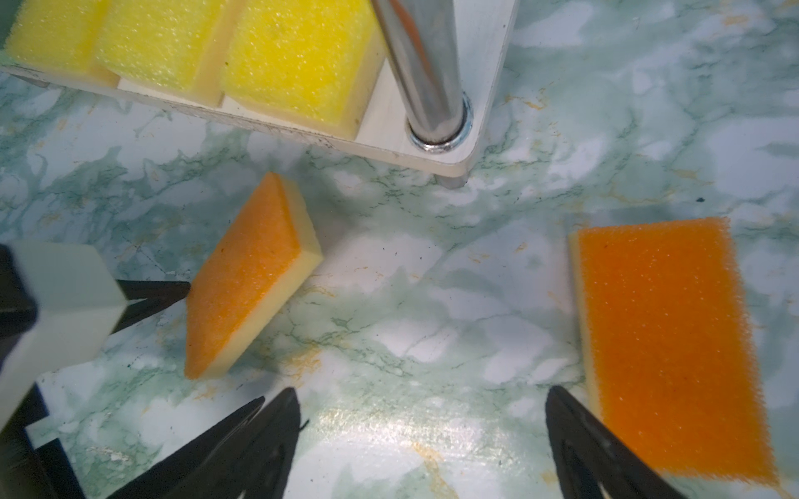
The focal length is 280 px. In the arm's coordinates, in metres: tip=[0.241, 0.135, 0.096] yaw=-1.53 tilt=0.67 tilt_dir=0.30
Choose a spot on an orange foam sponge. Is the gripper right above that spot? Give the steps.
Orange foam sponge: at (672, 378)
Going straight down, the gripper lands at: (446, 351)
Error right in the picture ~ 0.113 m
Error up in the picture ~ -0.007 m
Picture right, in the arm's axes = (cos(yaw), sin(yaw)) = (cos(-1.53), sin(-1.53)) = (0.041, -0.999)
Picture up, in the arm's axes = (-sin(yaw), cos(yaw)) = (0.999, 0.041)
Move = error right * picture right + error up * picture up = 0.113 * (0.041, -0.999) + (-0.007) * (0.999, 0.041) = (-0.002, -0.113) m
Goal = tip + move = (0.241, 0.135) + (-0.002, -0.113) = (0.239, 0.022) m
Distance to move = sqrt((-0.002)**2 + (-0.113)**2) = 0.113 m
Lined up (within 0.02 m)? 0.113 >= 0.02, so no
